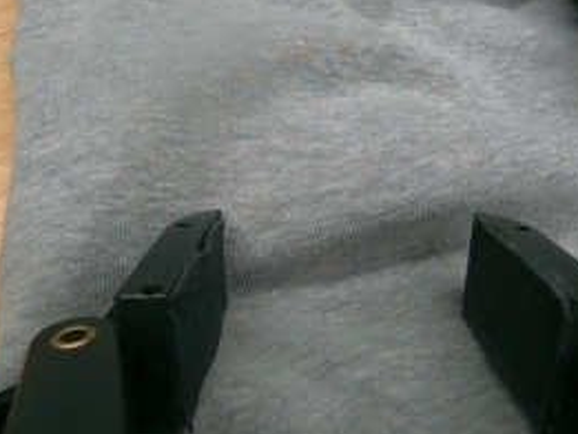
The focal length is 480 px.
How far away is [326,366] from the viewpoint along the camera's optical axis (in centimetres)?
8.6

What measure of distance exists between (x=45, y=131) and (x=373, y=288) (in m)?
0.080

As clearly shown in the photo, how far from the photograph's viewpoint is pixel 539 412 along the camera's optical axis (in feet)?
0.239

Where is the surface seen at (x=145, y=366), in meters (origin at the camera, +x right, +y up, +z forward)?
(-0.021, -0.022, 0.070)

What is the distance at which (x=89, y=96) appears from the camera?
11.5 centimetres

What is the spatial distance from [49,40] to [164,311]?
108 mm

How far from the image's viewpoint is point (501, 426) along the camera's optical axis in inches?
3.04

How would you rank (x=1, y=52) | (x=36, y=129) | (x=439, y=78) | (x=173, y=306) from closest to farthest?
(x=173, y=306), (x=36, y=129), (x=439, y=78), (x=1, y=52)

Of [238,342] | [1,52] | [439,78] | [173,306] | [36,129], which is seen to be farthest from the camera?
[1,52]

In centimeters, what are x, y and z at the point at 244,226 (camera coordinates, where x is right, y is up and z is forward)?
(-0.9, -0.2, 9.7)

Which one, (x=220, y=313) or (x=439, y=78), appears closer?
(x=220, y=313)

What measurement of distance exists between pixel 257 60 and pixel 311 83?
1.5 cm

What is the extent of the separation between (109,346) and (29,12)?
0.129 metres

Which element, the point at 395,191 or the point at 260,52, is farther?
the point at 260,52

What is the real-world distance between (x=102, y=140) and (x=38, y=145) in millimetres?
15

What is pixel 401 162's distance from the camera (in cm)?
10.4

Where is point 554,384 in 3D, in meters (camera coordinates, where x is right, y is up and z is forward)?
(0.039, -0.025, 0.069)

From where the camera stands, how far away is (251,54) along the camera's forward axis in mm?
125

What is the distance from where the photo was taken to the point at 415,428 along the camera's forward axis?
0.078m

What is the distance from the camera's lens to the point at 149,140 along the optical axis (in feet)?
0.339

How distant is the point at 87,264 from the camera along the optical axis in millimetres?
91

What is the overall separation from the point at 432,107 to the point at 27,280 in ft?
0.325
